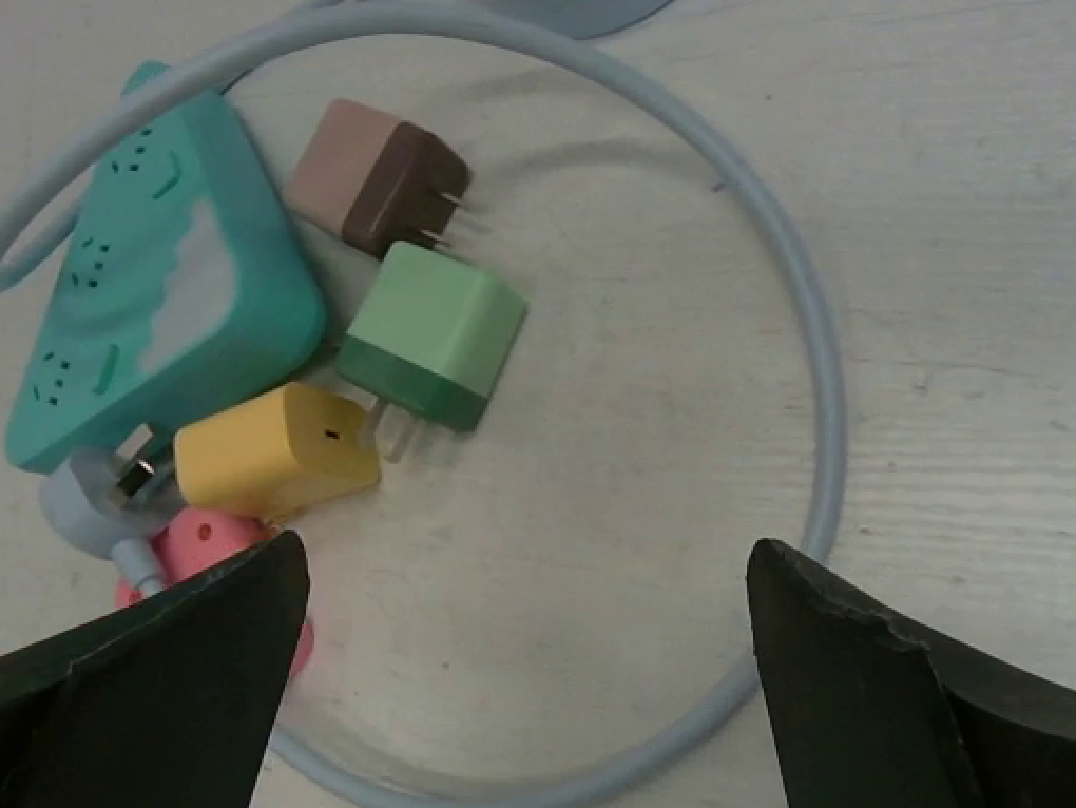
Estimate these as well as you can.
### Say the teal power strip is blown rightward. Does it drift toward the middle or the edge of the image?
the middle

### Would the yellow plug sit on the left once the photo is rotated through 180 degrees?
no

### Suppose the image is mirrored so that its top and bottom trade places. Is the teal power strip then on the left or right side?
left

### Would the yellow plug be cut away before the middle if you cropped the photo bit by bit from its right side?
no

